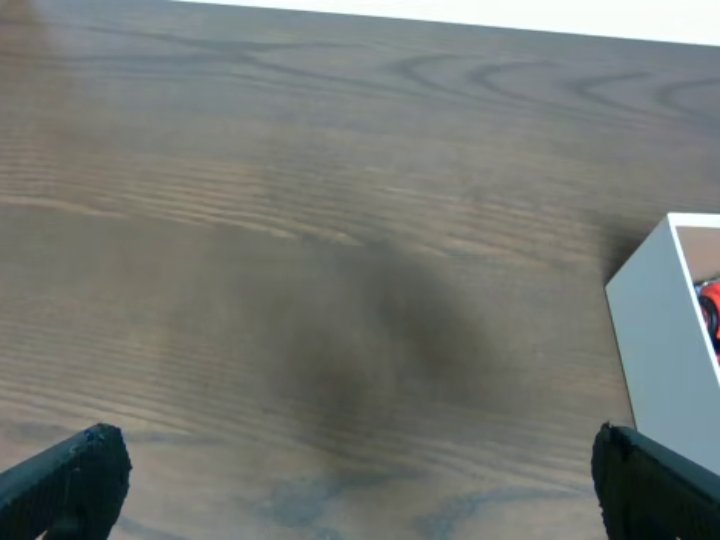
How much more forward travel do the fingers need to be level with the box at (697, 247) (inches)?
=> 10.1 inches.
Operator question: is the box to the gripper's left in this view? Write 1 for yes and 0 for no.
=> 0
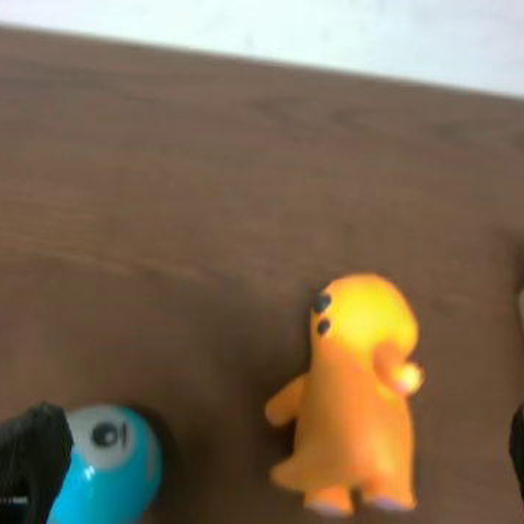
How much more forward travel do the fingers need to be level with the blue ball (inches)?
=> 3.1 inches.
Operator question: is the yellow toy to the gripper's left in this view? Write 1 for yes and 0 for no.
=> 0
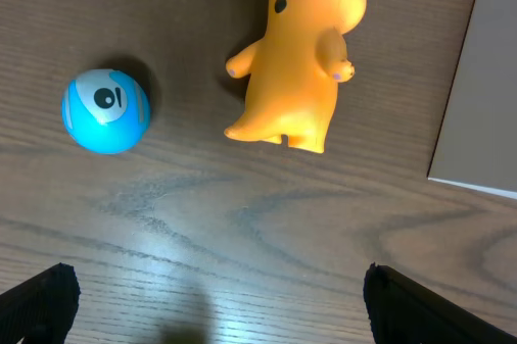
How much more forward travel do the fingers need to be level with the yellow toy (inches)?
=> 5.8 inches.
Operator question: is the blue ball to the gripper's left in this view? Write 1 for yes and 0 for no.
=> 1
